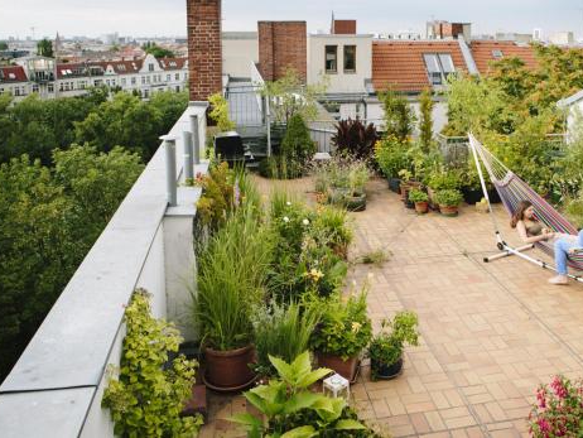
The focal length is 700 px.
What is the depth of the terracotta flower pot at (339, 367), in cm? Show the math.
Opposite edges: (315, 358), (359, 361)
True size ~ 31.5 cm
Size in pixels = sqrt((359 - 315)**2 + (361 - 358)**2) = 44 px
Depth = focal length * true size / size in pixels = 700 * 31.5 / 44 = 501.1 cm
